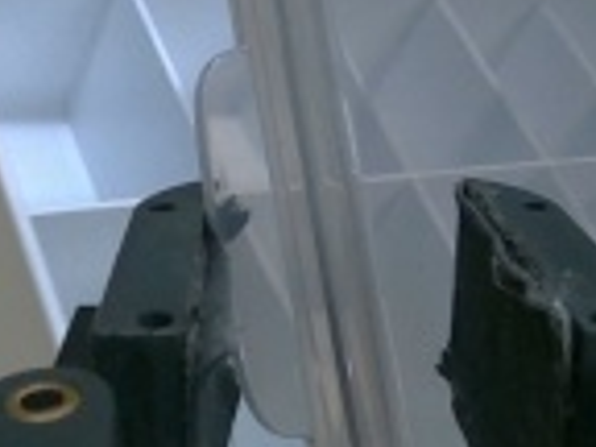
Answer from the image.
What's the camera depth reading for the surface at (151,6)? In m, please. 0.255 m
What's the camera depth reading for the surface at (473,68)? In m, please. 0.178 m
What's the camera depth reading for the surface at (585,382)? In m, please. 0.074 m
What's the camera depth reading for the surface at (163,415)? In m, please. 0.074 m
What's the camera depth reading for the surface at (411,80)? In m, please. 0.170 m
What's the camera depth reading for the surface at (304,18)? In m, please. 0.096 m
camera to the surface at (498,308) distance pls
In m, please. 0.090 m
